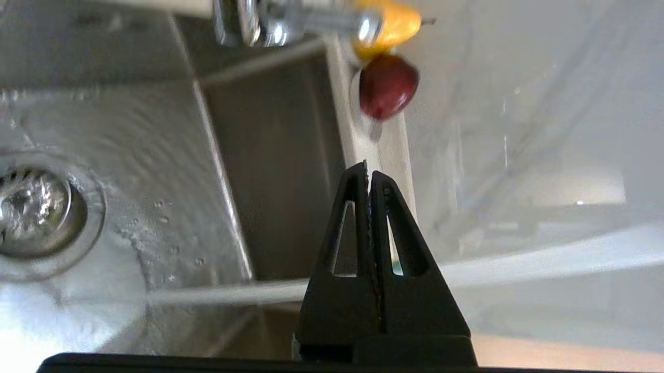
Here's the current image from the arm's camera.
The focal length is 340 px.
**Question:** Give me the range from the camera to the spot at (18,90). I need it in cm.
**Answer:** 29.4 centimetres.

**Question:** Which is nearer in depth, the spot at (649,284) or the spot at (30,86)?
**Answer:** The spot at (30,86).

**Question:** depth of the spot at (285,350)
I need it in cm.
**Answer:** 48.4 centimetres.

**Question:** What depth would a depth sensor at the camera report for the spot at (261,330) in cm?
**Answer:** 51.8 centimetres.

